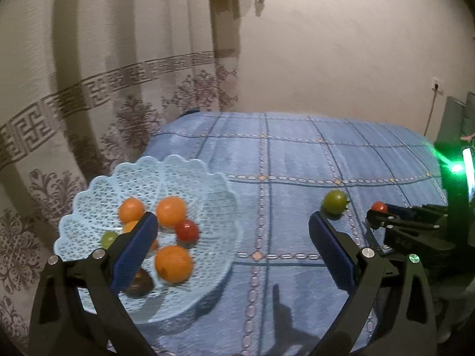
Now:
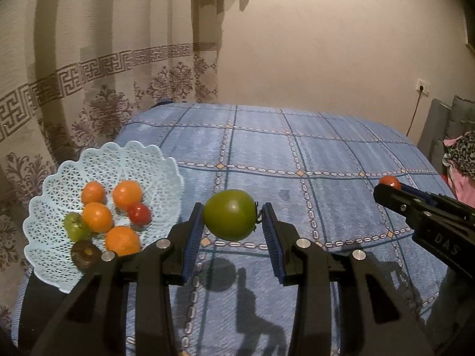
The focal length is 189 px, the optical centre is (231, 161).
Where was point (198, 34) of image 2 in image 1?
[216, 41]
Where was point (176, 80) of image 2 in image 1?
[200, 88]
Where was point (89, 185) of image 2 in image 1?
[127, 202]
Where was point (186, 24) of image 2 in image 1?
[206, 32]
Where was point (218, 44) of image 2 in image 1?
[237, 51]
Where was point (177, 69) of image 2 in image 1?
[201, 77]
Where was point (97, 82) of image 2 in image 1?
[122, 92]
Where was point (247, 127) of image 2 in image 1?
[281, 136]
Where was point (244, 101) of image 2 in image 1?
[265, 107]
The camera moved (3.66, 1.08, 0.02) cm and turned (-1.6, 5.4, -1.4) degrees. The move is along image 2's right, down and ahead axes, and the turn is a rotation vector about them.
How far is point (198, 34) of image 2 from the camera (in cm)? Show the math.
Match in image 1: (216, 41)
Lens distortion: too large to triangulate
Depth by eye ≈ 85.9 cm
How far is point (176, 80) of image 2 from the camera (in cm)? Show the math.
Match in image 1: (200, 88)
Lens distortion: too large to triangulate
Depth by eye ≈ 65.3 cm
